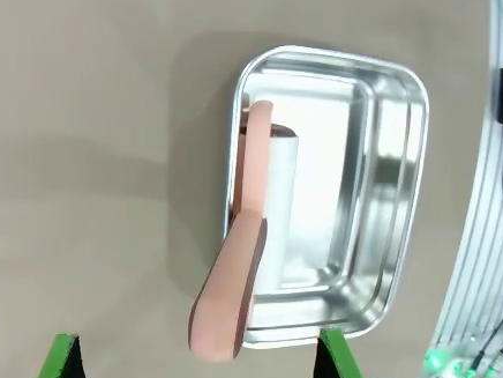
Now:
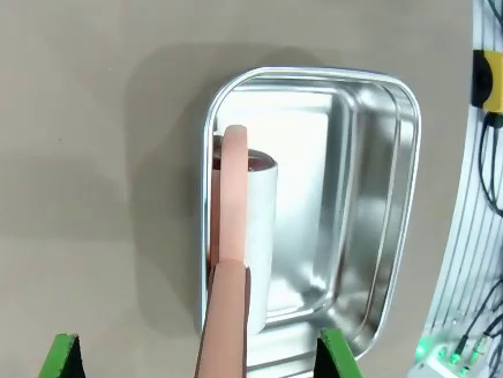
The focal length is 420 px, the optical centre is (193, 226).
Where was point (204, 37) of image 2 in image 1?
[242, 27]
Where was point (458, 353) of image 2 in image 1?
[474, 368]
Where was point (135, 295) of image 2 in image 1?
[164, 252]
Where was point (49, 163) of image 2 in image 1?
[99, 123]
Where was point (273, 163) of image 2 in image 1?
[294, 135]
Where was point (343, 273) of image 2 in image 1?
[357, 254]
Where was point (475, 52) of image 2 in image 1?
[502, 70]
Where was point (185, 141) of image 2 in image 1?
[219, 116]
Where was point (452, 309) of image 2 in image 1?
[471, 325]
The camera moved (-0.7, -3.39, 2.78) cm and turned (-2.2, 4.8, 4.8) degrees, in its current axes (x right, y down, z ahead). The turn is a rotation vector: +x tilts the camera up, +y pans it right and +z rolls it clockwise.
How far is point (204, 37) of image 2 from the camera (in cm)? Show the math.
Match in image 1: (242, 27)
Lens distortion: too large to triangulate
Estimated depth ≈ 21.6 cm
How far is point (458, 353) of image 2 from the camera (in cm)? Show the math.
Match in image 1: (474, 368)
Lens distortion: too large to triangulate
Estimated depth ≈ 57.6 cm
